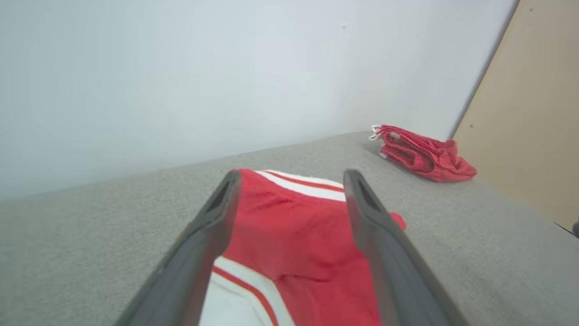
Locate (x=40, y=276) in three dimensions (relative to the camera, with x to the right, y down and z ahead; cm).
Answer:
(-19.6, 9.0, 18.6)

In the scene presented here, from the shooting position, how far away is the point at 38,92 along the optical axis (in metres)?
0.35

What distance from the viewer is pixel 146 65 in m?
0.41

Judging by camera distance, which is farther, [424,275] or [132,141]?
[132,141]

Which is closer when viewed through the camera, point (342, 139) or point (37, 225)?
point (37, 225)

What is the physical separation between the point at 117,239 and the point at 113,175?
0.28 metres

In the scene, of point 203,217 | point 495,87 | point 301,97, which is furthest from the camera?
point 495,87

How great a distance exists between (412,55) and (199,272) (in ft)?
2.90

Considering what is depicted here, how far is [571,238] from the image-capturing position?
0.36 m

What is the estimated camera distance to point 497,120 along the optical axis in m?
0.92

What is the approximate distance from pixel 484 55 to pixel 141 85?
3.965 ft

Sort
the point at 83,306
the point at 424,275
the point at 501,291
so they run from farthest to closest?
the point at 501,291, the point at 83,306, the point at 424,275

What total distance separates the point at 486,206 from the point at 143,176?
0.51 metres

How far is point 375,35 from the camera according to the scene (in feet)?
2.17

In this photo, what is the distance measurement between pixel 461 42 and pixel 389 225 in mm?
1098

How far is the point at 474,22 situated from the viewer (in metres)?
0.87

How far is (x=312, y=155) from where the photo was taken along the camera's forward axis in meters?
0.44

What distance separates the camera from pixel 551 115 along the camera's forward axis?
79.0 cm

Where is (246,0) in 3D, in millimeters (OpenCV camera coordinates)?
(-77, -292, 453)

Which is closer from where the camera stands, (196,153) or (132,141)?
(132,141)

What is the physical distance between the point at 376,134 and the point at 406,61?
0.44 meters

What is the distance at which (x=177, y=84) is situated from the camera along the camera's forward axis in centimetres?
45.3

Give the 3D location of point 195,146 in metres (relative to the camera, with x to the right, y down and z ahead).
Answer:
(-0.195, -0.035, 0.525)
